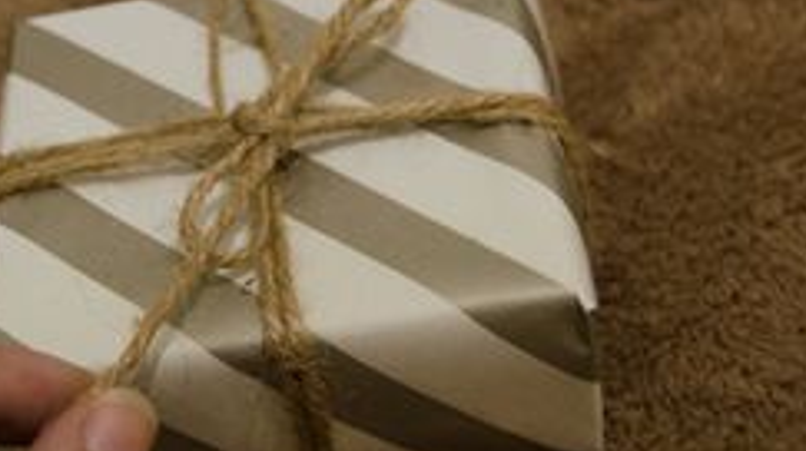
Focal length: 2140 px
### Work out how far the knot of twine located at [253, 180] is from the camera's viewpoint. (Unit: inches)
16in.

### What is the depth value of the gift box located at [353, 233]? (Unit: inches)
16in.

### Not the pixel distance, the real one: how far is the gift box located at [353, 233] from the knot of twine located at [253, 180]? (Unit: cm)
2cm.

